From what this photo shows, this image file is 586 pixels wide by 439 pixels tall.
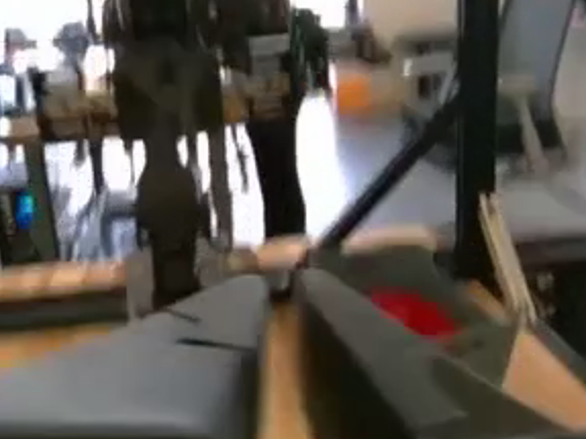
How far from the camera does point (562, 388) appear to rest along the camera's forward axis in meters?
0.63

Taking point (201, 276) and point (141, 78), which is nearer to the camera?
point (141, 78)

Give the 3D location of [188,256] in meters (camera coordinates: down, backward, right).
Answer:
(0.043, -0.775, -0.125)

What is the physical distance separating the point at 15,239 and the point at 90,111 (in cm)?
231.7

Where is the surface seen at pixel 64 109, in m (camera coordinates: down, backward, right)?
(-0.076, -0.438, -0.158)

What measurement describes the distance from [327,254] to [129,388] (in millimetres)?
681

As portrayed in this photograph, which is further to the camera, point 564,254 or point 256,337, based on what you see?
point 564,254

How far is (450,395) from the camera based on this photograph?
6.8 cm

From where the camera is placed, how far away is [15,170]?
8.860 feet

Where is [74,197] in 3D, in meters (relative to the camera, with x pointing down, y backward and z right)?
(-0.106, -3.015, -1.033)

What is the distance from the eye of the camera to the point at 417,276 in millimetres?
759

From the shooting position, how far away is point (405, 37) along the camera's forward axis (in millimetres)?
4967

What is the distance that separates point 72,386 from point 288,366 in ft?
2.06

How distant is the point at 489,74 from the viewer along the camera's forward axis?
75.2cm

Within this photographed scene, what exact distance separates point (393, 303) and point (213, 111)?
1.238 ft

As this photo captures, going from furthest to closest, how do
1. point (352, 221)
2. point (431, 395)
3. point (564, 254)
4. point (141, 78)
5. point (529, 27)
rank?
1. point (529, 27)
2. point (564, 254)
3. point (352, 221)
4. point (141, 78)
5. point (431, 395)

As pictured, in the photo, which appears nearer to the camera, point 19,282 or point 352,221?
point 352,221

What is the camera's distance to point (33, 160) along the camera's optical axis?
6.604 feet

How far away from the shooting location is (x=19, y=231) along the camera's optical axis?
8.324 ft

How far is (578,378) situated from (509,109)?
77.98 inches

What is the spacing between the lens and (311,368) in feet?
0.31

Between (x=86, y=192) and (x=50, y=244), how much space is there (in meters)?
0.93

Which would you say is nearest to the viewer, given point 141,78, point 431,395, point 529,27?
point 431,395
